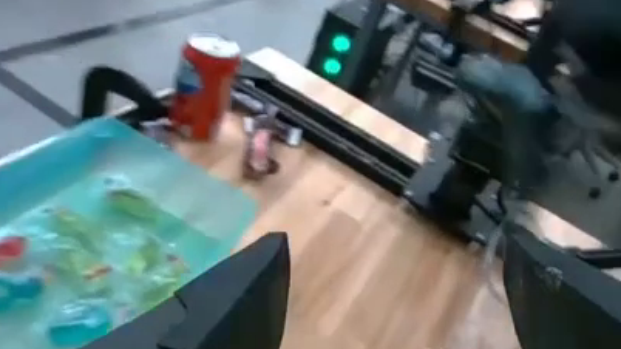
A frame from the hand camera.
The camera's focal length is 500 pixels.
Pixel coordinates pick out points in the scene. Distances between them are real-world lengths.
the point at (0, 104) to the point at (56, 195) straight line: 161.7 cm
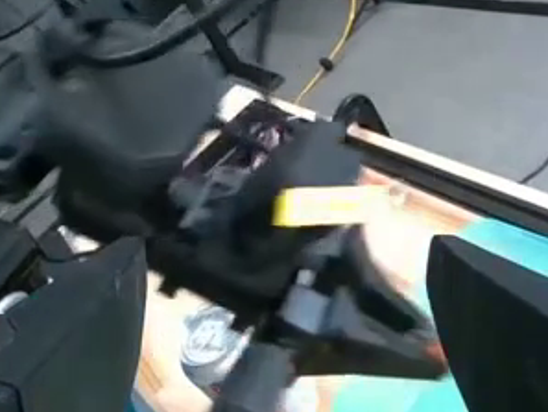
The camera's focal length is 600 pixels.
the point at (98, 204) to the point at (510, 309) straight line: 21.0 cm
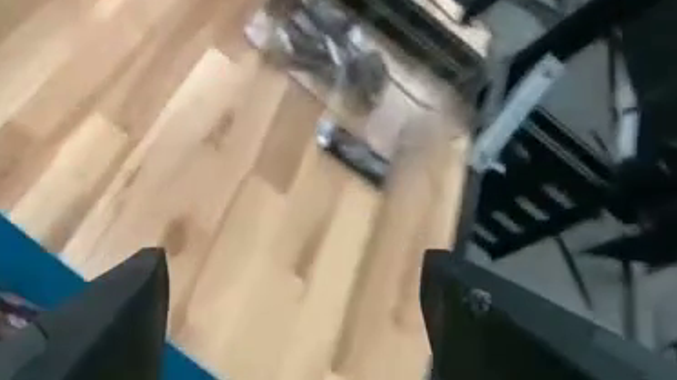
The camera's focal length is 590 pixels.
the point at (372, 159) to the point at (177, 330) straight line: 28.0 cm
